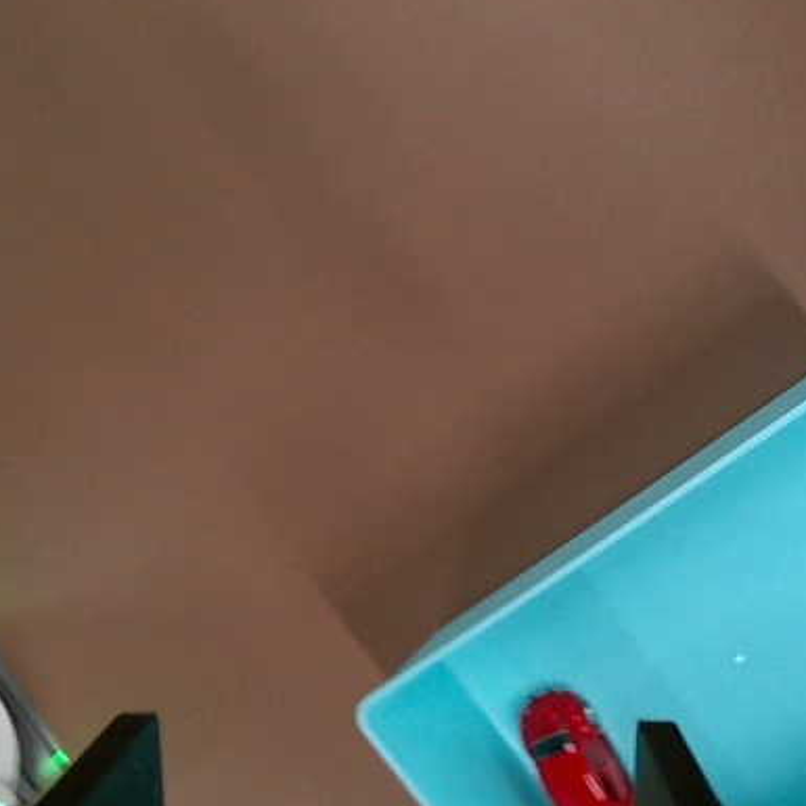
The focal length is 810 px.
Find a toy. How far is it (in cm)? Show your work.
Location: (578, 767)
Edge pixels: (545, 790), (616, 754)
Span in pixels = √((616 - 545)² + (790 - 754)²) = 80 px
Actual span ≈ 4.6 cm
Depth = focal length × actual span / span in pixels = 810 × 4.6 / 80 = 46.6 cm
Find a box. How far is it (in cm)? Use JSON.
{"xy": [767, 566], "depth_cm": 45.5}
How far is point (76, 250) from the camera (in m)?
0.53
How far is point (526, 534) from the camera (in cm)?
49.0
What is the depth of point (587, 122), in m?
0.44
